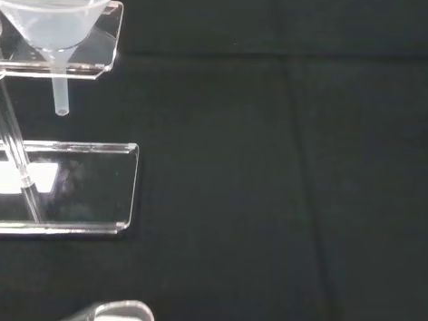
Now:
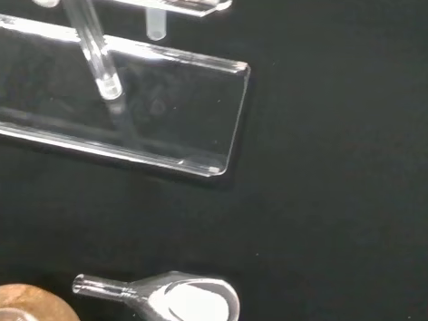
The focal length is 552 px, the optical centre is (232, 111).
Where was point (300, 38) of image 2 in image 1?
[175, 122]
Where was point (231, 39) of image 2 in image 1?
[121, 130]
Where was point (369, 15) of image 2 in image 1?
[224, 100]
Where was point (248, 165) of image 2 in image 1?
[148, 217]
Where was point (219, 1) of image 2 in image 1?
[105, 65]
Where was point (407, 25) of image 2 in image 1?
[253, 103]
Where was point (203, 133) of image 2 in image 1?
[108, 201]
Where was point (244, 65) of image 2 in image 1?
[134, 145]
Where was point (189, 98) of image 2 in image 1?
[92, 177]
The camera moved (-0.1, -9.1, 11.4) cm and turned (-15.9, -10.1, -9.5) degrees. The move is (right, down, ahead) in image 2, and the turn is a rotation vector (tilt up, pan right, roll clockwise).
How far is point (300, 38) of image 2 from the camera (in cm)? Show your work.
Same point in image 1: (175, 122)
Lens distortion: small
Corrected for the turn = (175, 122) rotated by (15.9, 10.1, 9.5) degrees = (285, -36)
Parallax in y = -36 − 38 = -74 px
Pixels from centre = -36 − 111 = -147 px
Depth = (focal length × move down − pixels from centre × move ahead) / parallax = (552 × (-9.1) − (-147) × 11.4) / (-74) = (-5023.2 − (-1675.8)) / (-74) = -3347.4 / (-74) = 45.2 cm
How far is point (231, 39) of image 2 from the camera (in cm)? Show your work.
Same point in image 1: (121, 130)
Lens distortion: small
Corrected for the turn = (121, 130) rotated by (15.9, 10.1, 9.5) degrees = (229, -35)
Parallax in y = -35 − 39 = -74 px
Pixels from centre = -35 − 111 = -146 px
Depth = (focal length × move down − pixels from centre × move ahead) / parallax = (552 × (-9.1) − (-146) × 11.4) / (-74) = (-5023.2 − (-1664.4)) / (-74) = -3358.8 / (-74) = 45.4 cm
